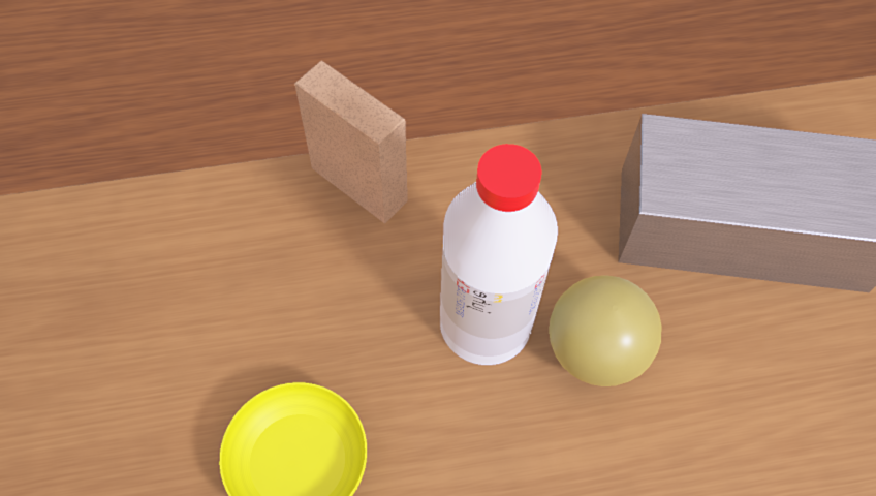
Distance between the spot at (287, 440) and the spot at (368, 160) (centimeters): 17.7
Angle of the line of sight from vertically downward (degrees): 28
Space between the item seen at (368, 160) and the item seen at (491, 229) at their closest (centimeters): 6.8
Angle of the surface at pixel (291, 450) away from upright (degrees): 90
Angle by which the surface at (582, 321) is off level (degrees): 36
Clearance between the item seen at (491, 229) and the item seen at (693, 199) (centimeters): 7.0
